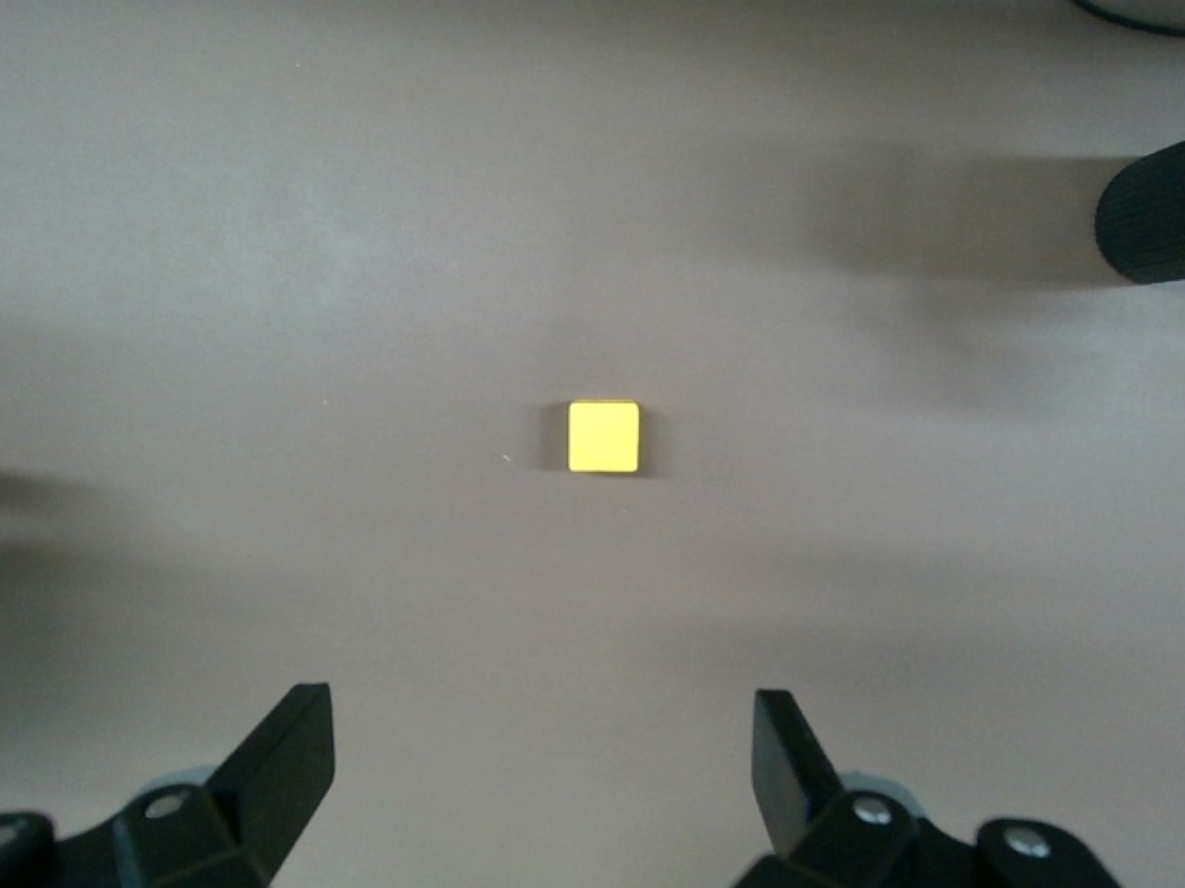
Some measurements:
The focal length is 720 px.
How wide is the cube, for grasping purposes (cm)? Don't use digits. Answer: five centimetres
